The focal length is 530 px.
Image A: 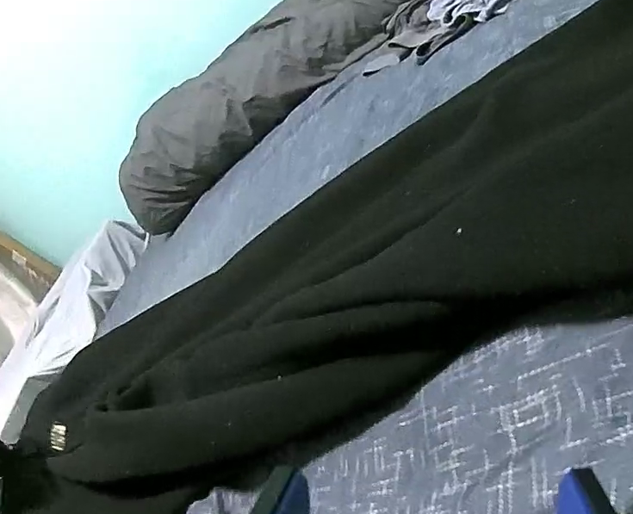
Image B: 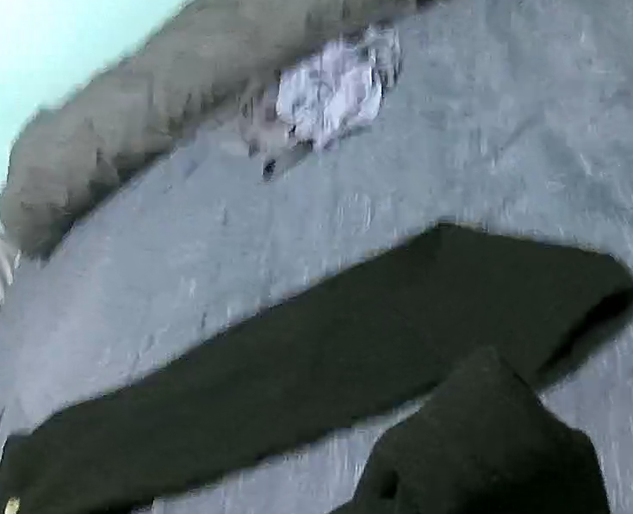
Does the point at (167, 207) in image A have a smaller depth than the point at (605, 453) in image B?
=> Nope.
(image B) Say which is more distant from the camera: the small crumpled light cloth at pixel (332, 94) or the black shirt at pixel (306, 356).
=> The small crumpled light cloth.
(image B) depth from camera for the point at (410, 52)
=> Roughly 715 mm.
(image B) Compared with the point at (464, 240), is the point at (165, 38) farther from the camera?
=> Yep.
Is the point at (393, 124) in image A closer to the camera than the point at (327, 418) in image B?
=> Nope.
